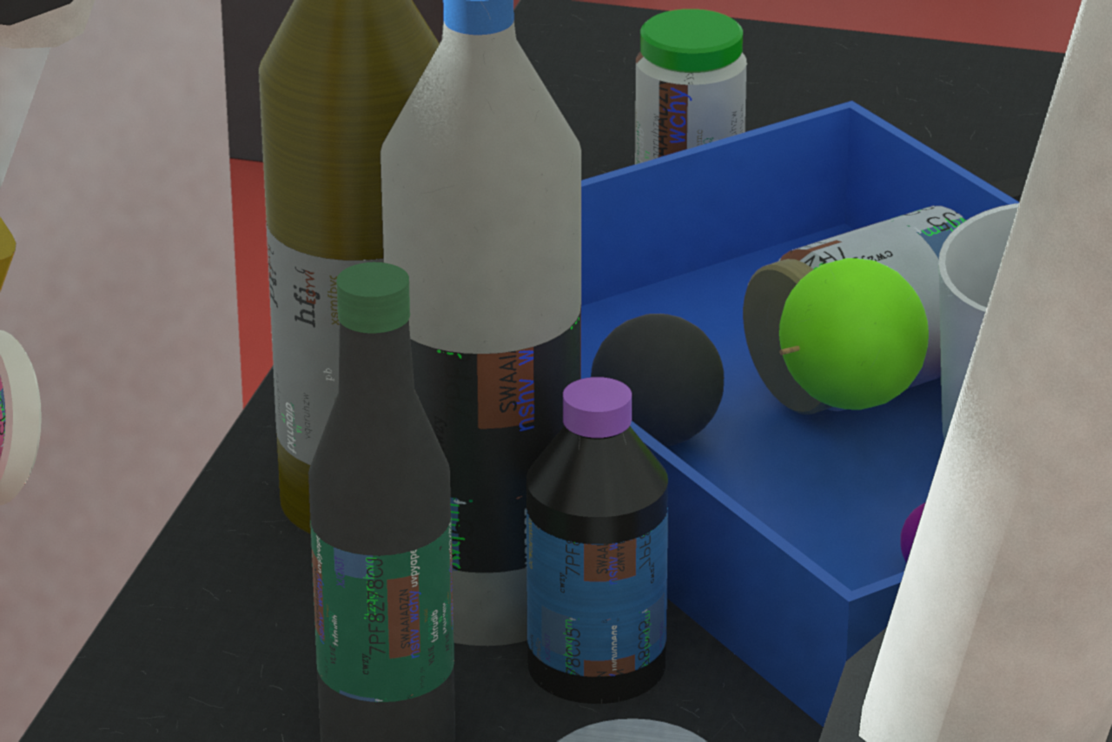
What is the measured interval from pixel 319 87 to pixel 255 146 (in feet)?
8.147

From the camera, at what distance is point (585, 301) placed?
193.1 centimetres

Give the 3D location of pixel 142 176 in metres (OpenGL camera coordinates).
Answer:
(-0.261, 0.123, -2.267)

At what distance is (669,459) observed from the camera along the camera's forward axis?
1656 millimetres

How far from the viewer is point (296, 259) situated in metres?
1.666

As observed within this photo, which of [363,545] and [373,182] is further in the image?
[373,182]

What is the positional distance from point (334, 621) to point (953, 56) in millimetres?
812

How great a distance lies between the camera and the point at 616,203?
1914 millimetres

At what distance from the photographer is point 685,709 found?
1.613 meters

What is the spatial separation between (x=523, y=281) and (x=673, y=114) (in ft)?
1.518

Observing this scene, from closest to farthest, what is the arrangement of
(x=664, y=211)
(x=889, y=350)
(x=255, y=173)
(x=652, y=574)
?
(x=652, y=574) → (x=889, y=350) → (x=664, y=211) → (x=255, y=173)

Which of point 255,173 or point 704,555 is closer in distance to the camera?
point 704,555

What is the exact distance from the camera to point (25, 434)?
1344 mm

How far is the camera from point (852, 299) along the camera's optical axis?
1.708 metres

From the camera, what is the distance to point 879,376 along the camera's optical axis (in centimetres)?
171.2

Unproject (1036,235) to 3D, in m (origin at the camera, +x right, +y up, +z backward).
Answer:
(0.152, 0.043, -1.139)

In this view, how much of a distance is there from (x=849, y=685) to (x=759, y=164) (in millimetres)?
684

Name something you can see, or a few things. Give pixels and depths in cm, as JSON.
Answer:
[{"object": "bottle", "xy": [597, 553], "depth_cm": 157.6}]
